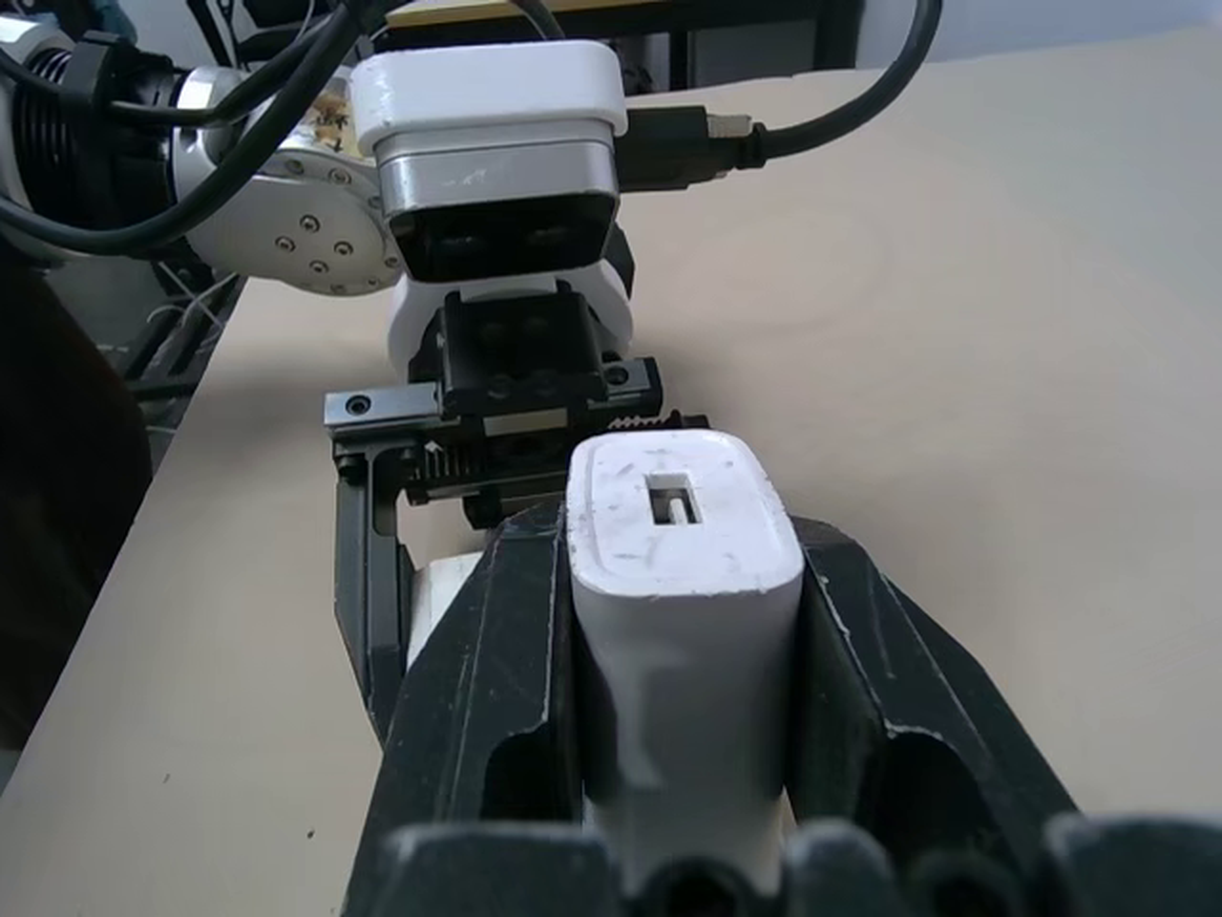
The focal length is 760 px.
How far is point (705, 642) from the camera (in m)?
0.07
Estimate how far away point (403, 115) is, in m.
0.12
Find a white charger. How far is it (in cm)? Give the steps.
Position in the image: (684, 554)
Edges: (594, 661), (789, 661)
Span in the image = 789 - 594 = 195 px
Actual span ≈ 1.8 cm
Depth = focal length * actual span / span in the image = 760 * 1.8 / 195 = 7.0 cm
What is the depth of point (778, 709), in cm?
7.3
